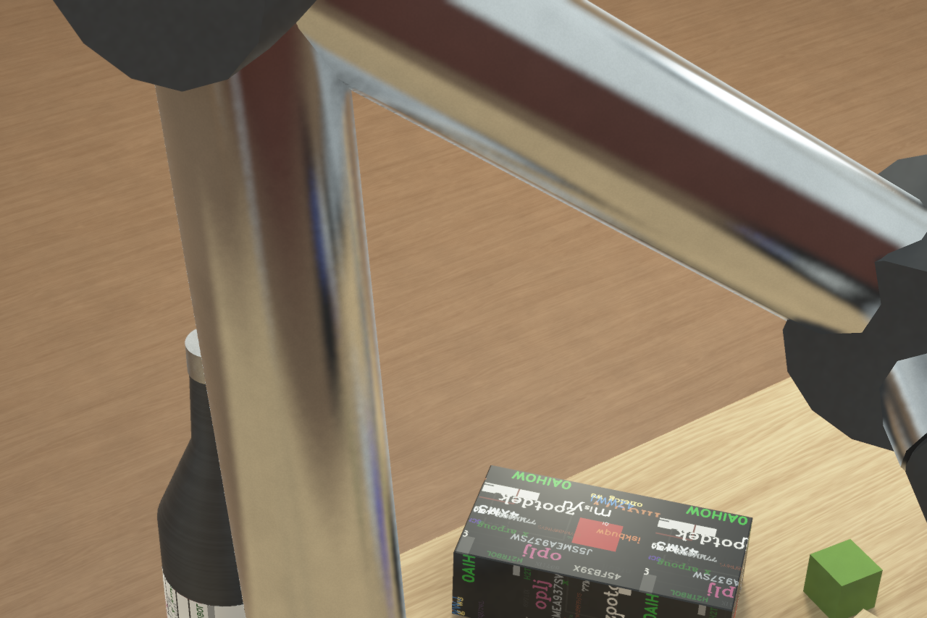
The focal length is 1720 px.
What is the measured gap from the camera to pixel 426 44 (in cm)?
61.0

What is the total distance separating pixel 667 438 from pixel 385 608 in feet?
1.90

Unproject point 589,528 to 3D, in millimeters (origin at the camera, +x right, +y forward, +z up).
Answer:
(83, 1134, -145)

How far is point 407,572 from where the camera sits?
46.33 inches

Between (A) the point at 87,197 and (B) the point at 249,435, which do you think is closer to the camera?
(B) the point at 249,435

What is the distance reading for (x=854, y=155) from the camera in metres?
2.92

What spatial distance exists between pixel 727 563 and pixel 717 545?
17 millimetres

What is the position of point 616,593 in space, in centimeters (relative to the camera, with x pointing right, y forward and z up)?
(9.7, 109.3, -18.1)

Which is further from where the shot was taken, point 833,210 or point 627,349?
point 627,349

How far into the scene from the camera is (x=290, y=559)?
2.366ft

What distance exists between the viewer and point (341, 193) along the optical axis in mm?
647

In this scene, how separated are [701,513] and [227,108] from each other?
627mm

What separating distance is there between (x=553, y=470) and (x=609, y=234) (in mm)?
586

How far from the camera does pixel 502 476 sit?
3.856ft

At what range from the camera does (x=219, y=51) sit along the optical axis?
0.57 m

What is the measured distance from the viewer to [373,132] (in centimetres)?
294.7

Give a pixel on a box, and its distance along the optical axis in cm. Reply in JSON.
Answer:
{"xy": [594, 553], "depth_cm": 111.4}

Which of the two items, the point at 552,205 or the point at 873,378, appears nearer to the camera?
the point at 873,378
